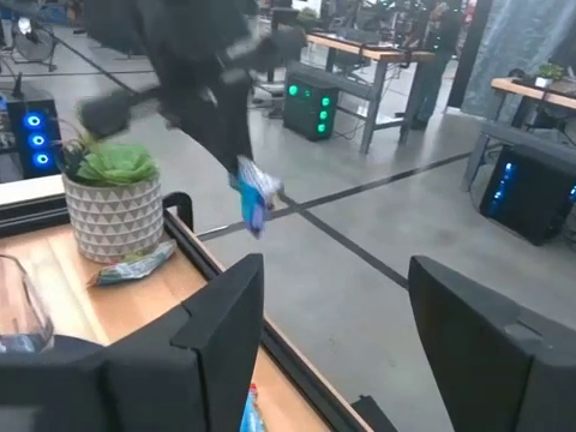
Question: Where along the depth axis is the spot at 12,246, counting from the camera? Reply in plain English.
Answer: The camera is 0.60 meters from the spot at 12,246.

Question: Where along the depth axis is the spot at 456,274, counting from the camera? Reply in plain English.
Answer: The camera is 0.09 meters from the spot at 456,274.

Question: Where along the depth axis is the spot at 225,215, counting from the camera? Reply in plain English.
Answer: The camera is 2.44 meters from the spot at 225,215.

